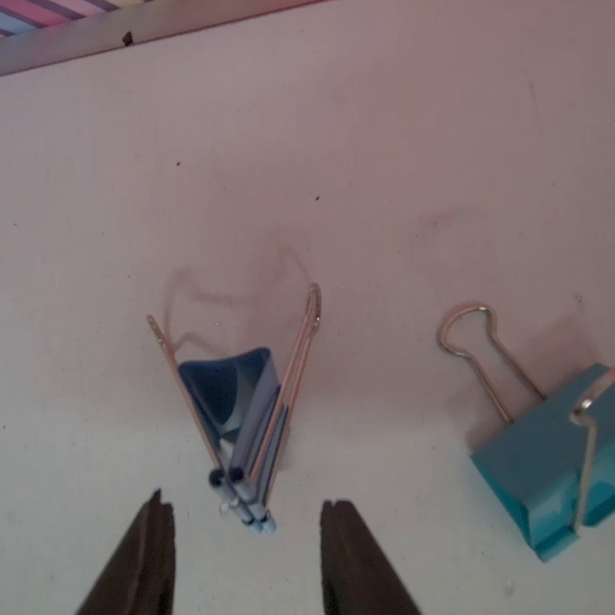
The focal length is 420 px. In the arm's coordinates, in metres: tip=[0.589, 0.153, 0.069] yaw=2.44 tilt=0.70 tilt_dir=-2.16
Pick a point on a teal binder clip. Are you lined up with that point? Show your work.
Teal binder clip: pixel (560, 466)
Going straight down, the gripper lands at: (274, 481)
Offset right in the image ≈ 0.084 m
Offset up in the image ≈ 0.009 m
Image right, in the arm's axes = (cos(yaw), sin(yaw)) = (cos(2.44), sin(2.44)) = (-0.764, 0.645)
Image up, in the arm's axes = (-sin(yaw), cos(yaw)) = (-0.645, -0.764)
Move = offset right × image right + offset up × image up = 0.084 × (-0.764, 0.645) + 0.009 × (-0.645, -0.764) = (-0.070, 0.047) m
New position = tip + move = (0.589, 0.153) + (-0.070, 0.047) = (0.519, 0.200) m
Length of the move = √((-0.070)² + 0.047²) = 0.084 m
Lined up (within 0.02 m)? 0.084 ≥ 0.02, so no
